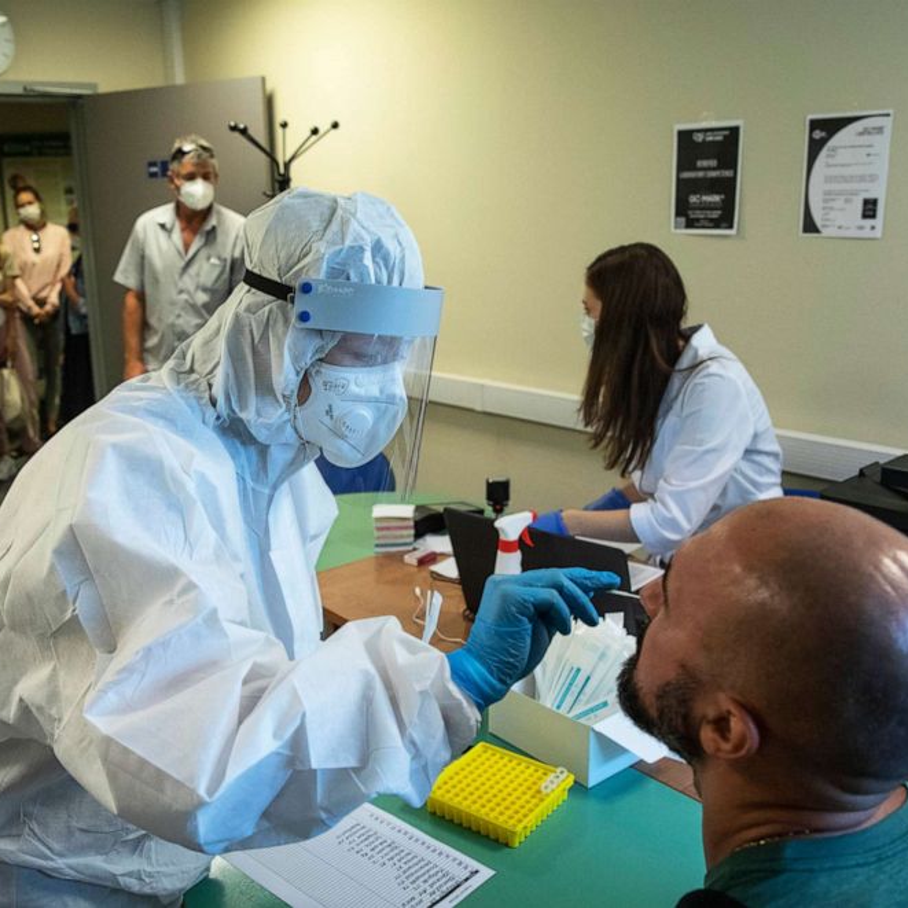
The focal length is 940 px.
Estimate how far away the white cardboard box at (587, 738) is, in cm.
138.7
